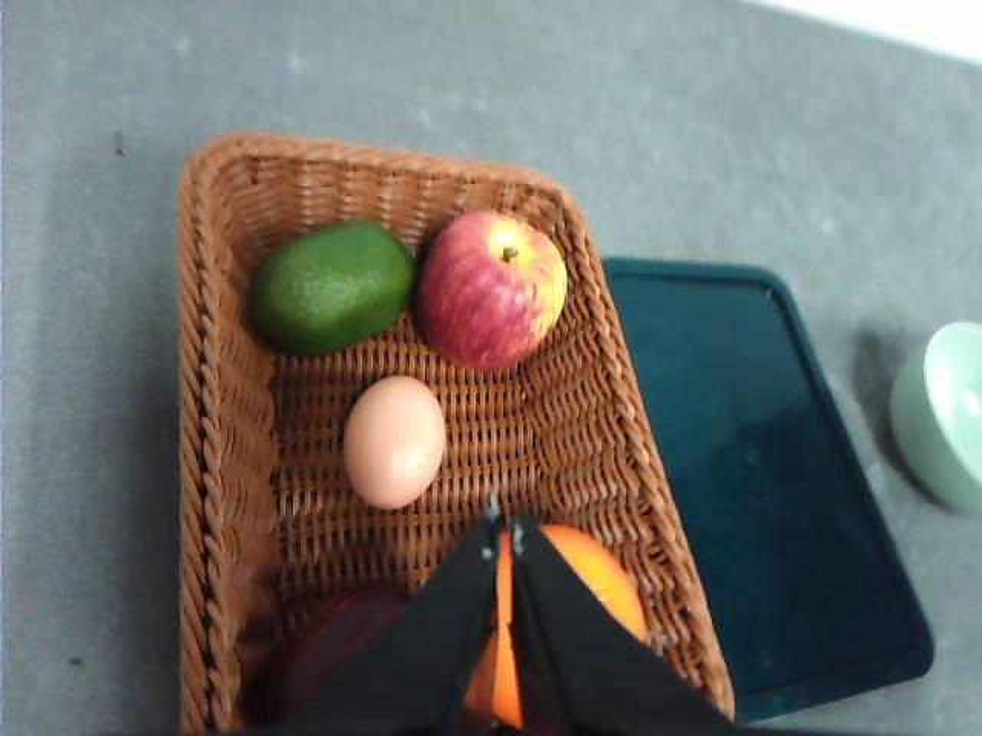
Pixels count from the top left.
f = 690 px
For someone standing behind the camera and facing the same way, is the red-and-yellow apple to their right or left of the green avocado-like fruit at pixel column 333, row 282? -> right
If the picture were gradually cropped from its right side, which of the red-and-yellow apple or the green avocado-like fruit at pixel column 333, row 282 would survive longer? -> the green avocado-like fruit
Scanning the photo from top to bottom, which of the red-and-yellow apple or the egg at pixel column 395, row 440 would you reach first? -> the red-and-yellow apple
Trimming the image upward from its lower edge, which of the egg at pixel column 395, row 440 or the green avocado-like fruit at pixel column 333, row 282 is the first to be trimmed off? -> the egg
